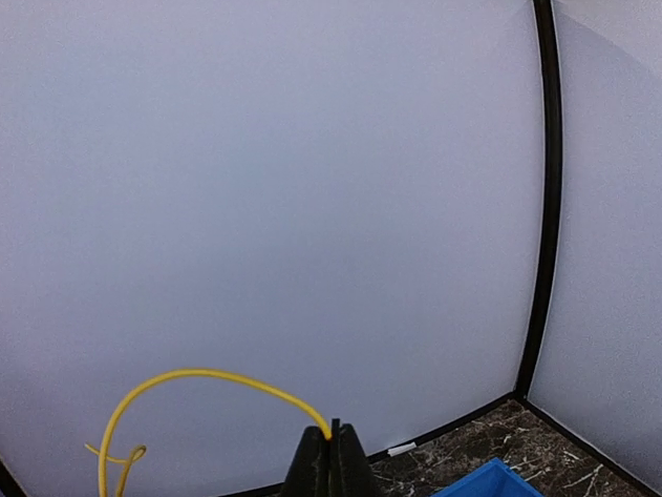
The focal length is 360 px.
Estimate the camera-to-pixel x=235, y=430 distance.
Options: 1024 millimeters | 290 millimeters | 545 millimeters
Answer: 545 millimeters
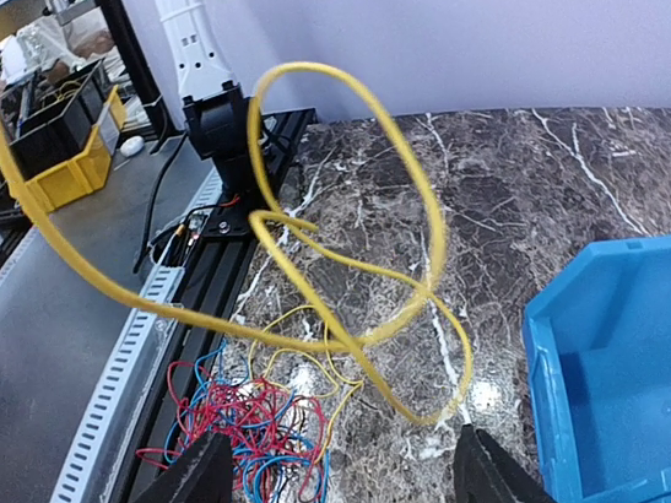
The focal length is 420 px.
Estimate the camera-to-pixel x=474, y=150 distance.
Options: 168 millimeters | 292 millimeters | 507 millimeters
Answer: 507 millimeters
